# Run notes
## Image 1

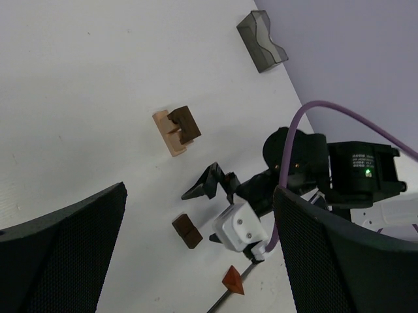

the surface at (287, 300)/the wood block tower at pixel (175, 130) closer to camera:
the wood block tower at pixel (175, 130)
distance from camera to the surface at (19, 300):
70 millimetres
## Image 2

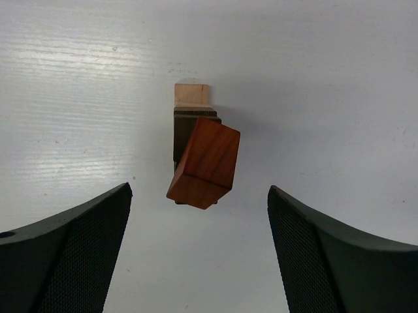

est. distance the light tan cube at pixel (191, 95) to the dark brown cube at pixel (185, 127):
73 millimetres
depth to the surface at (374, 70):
252 millimetres
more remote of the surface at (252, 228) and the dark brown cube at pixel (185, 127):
the surface at (252, 228)
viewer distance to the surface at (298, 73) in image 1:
866 millimetres
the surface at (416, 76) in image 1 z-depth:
665 millimetres
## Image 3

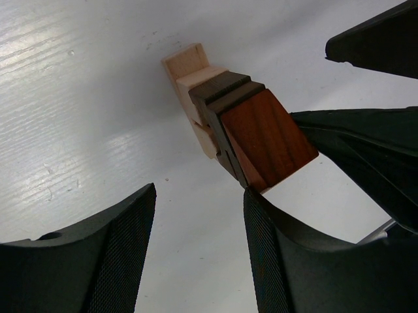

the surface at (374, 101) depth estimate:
289 millimetres
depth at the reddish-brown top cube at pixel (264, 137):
119 millimetres
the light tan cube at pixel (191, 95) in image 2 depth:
225 millimetres
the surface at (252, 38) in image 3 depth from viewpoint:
207 millimetres
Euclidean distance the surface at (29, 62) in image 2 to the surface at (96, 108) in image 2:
65 millimetres
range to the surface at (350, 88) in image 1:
779 millimetres
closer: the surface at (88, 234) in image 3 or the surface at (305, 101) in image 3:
the surface at (88, 234) in image 3
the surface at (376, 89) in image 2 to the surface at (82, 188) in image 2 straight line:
315 millimetres
